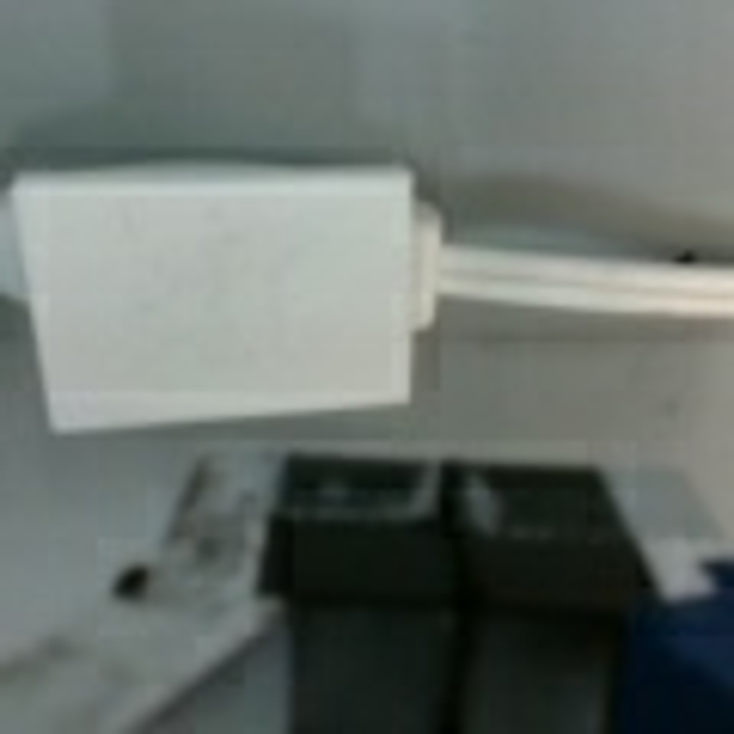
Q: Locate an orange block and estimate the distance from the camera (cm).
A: orange block not found
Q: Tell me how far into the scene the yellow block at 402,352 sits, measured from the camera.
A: not in the image
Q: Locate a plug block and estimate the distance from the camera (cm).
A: 223,290, 10.8 centimetres
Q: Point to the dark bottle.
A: no dark bottle in view
